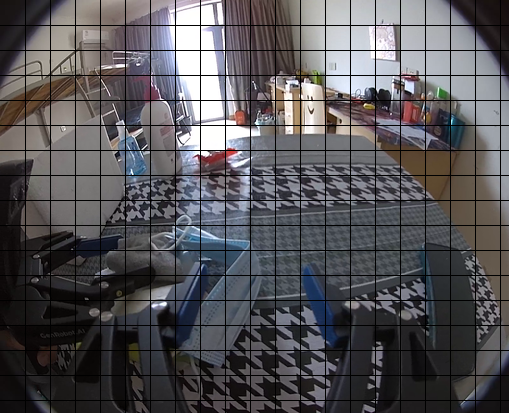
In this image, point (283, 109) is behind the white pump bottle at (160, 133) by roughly 196.4 centimeters.
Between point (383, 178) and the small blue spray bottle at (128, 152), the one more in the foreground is point (383, 178).
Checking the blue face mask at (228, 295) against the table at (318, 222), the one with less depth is the blue face mask.
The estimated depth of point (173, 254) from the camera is 15.4 centimeters.
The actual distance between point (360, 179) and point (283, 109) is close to 237.7 centimeters.
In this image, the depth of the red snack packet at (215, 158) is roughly 31.9 centimeters.
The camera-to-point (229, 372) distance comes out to 10.9 centimeters.
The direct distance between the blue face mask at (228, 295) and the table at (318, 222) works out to 13.8 centimeters.
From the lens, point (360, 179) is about 28.0 centimeters away.
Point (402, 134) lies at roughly 48.1 centimeters from the camera.
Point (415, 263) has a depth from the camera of 15.6 centimeters.
